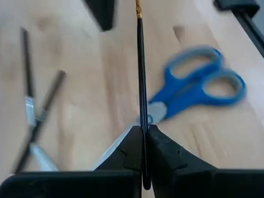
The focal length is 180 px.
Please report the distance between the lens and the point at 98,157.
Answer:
The camera is separated from the point at 98,157 by 0.15 m.
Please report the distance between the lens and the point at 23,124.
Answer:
The camera is separated from the point at 23,124 by 0.16 m.
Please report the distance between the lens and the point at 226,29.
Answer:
The camera is separated from the point at 226,29 by 0.23 m.
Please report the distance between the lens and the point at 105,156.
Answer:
The camera is separated from the point at 105,156 by 0.15 m.
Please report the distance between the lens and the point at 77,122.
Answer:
The camera is separated from the point at 77,122 by 0.16 m.
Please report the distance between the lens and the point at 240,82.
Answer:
The camera is separated from the point at 240,82 by 0.19 m.
